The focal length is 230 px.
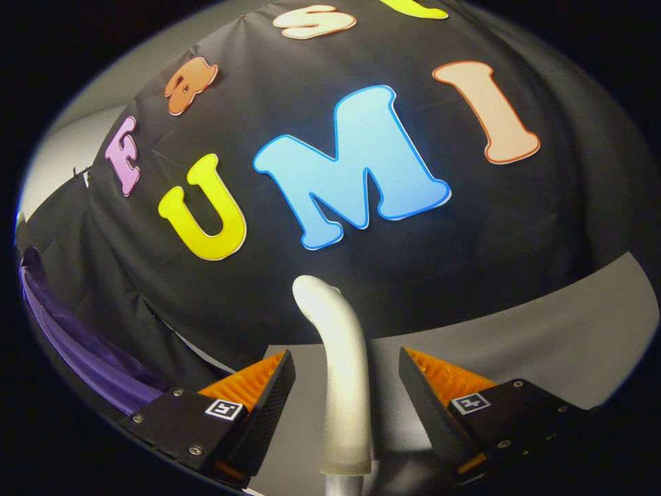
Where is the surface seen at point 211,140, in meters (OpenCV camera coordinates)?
(-0.312, -0.321, 0.461)

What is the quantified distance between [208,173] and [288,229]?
28.7cm

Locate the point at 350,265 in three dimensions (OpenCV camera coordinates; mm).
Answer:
(47, 49, 543)

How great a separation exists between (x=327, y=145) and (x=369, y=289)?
1.302ft

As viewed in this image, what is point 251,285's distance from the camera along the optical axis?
2.143 feet

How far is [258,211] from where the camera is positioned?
1.756 ft

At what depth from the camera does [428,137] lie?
354 mm

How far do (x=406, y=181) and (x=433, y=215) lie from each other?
0.325 ft

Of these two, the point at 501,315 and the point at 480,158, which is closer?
the point at 501,315

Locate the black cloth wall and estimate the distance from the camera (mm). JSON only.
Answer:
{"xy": [480, 235], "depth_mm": 419}

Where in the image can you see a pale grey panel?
[67, 148]

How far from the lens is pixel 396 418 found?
14.7 cm

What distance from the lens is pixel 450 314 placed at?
532 millimetres

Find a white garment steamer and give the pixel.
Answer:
[335, 323]

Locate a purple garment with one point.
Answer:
[75,352]

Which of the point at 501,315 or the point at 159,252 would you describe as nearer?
the point at 501,315

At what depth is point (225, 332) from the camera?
77.9 cm

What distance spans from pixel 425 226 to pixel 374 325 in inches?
13.70

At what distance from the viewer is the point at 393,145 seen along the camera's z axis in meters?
0.382

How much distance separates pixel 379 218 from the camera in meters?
0.470

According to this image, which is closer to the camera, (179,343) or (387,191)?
(387,191)
